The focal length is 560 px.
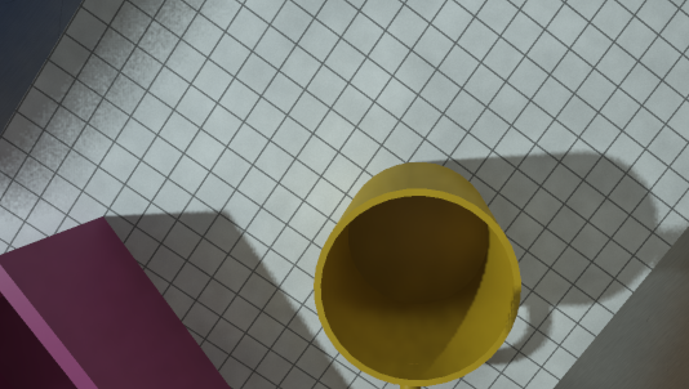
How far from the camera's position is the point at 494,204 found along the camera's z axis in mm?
317

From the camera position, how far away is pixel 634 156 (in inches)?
11.85

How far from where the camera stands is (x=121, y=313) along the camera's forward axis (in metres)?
0.314

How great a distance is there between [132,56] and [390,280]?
0.192 metres

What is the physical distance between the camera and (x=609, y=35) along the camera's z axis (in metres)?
0.292

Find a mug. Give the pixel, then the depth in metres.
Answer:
[417, 280], 0.327 metres

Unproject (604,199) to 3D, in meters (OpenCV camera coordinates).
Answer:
(0.151, 0.003, 0.307)

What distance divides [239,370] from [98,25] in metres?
0.214

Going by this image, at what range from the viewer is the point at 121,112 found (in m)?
0.337

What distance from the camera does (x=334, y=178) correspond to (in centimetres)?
32.7

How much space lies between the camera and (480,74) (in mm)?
305

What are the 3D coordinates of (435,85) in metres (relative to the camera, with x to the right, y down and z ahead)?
(0.052, -0.061, 0.310)

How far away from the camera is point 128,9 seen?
1.069 ft
